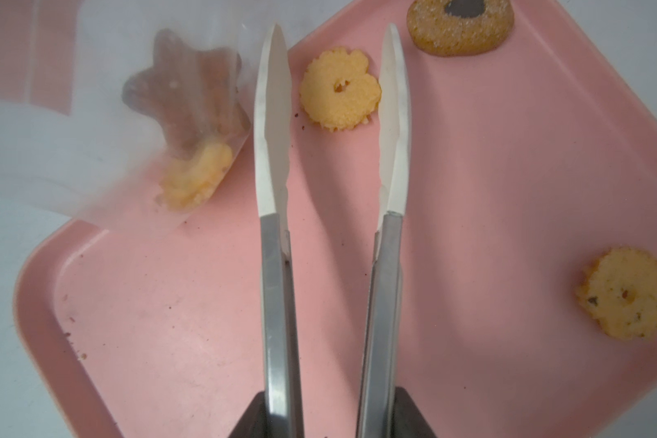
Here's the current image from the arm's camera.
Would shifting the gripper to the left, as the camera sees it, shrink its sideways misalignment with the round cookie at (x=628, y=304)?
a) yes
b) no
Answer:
b) no
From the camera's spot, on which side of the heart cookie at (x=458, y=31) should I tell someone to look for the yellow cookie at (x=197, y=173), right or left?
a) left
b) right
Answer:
a) left
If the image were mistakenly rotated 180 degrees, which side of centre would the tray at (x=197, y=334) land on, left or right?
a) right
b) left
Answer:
a) right
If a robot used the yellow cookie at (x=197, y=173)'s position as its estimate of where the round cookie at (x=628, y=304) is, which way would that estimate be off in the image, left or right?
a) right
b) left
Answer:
b) left
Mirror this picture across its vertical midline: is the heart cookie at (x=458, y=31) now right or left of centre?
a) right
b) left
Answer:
b) left
